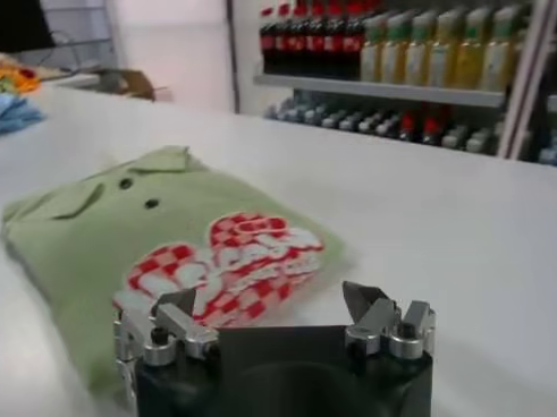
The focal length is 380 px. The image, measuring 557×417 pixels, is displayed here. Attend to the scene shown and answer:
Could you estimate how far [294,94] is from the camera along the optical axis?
1.794 meters

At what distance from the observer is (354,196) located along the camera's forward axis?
0.417 metres

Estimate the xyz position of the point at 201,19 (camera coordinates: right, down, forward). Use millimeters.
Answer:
(-485, -1179, 2334)

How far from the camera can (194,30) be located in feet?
7.884

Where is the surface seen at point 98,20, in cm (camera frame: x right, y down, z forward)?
(-144.7, -150.2, 294.4)

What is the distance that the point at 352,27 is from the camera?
4.029 feet

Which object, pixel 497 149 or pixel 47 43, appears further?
pixel 47 43

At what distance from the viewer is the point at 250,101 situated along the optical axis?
2.388 meters

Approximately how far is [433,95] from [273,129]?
0.710 m

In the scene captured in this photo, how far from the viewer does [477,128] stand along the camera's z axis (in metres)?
1.284

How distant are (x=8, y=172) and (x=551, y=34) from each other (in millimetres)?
1119

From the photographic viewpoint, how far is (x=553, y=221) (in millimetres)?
354

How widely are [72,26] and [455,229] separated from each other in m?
3.406

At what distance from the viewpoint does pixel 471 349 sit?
9.02 inches

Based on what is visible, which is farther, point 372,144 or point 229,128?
point 229,128

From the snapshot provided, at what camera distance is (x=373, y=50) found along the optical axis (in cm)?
121.2

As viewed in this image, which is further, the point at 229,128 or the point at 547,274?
the point at 229,128

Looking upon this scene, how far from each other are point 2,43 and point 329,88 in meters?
1.212

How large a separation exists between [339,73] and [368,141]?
2.776ft

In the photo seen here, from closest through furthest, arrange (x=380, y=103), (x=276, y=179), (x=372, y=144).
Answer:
(x=276, y=179), (x=372, y=144), (x=380, y=103)

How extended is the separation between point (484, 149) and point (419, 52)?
1.143 feet

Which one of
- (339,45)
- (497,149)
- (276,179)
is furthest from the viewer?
(339,45)

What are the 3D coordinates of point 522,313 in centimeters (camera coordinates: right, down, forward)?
(16.1, 6.9, 25.3)
